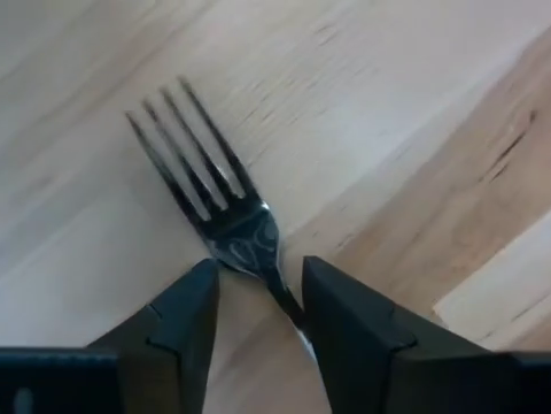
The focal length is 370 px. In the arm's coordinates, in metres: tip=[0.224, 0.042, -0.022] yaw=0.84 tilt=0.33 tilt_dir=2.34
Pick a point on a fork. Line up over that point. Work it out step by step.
Fork: at (237, 230)
Spot straight below the gripper: (265, 275)
Gap right in the image ≈ -0.010 m
Gap up in the image ≈ 0.014 m
Image right, in the arm's axes = (cos(yaw), sin(yaw)) = (cos(0.84), sin(0.84)) = (0.667, 0.745)
Image up, in the arm's axes = (-sin(yaw), cos(yaw)) = (-0.745, 0.667)
Move = gap right · image right + gap up · image up = -0.010 · (0.667, 0.745) + 0.014 · (-0.745, 0.667) = (-0.017, 0.002) m
Goal = tip + move = (0.224, 0.042) + (-0.017, 0.002) = (0.207, 0.044) m
Length of the move = √((-0.017)² + 0.002²) = 0.017 m
Lined up to begin with (within 0.02 m)? 0.017 < 0.02, so yes
